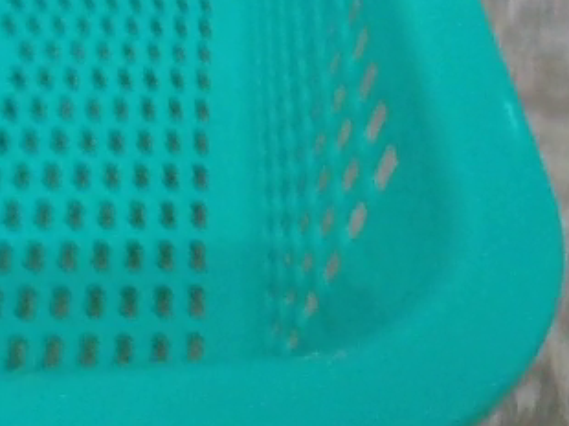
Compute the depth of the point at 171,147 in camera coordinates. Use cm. The camera is 24.3 cm from the point at 171,147.
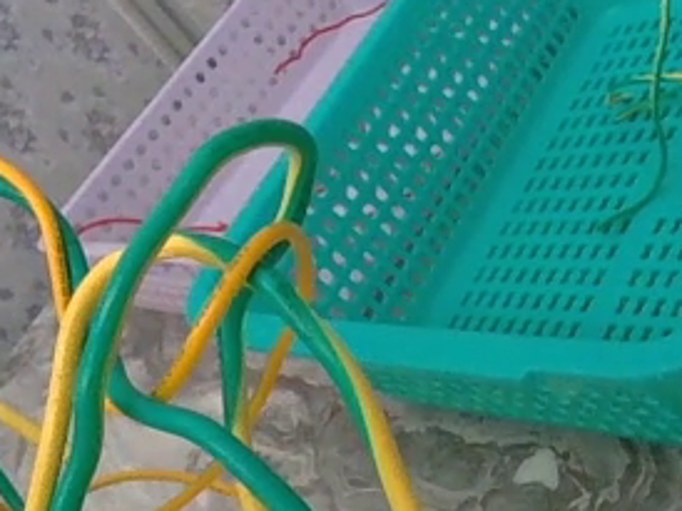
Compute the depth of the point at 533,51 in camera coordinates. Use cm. The camera is 54.9 cm from the point at 533,51.
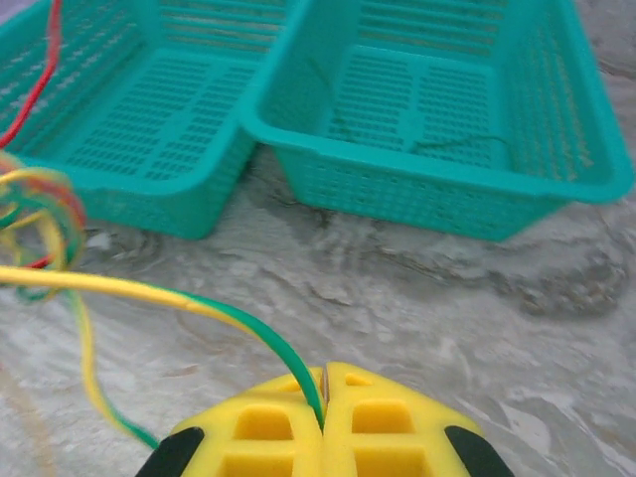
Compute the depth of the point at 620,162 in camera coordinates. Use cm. The camera is 24.9 cm from the point at 620,162.
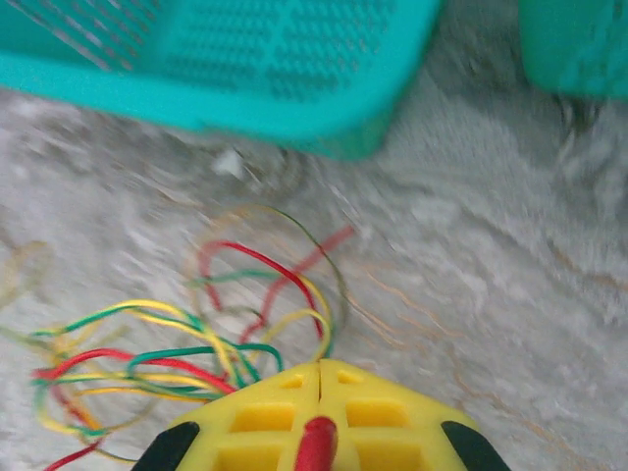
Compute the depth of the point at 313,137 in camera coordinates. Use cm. The camera is 11.4 cm from the point at 313,137.
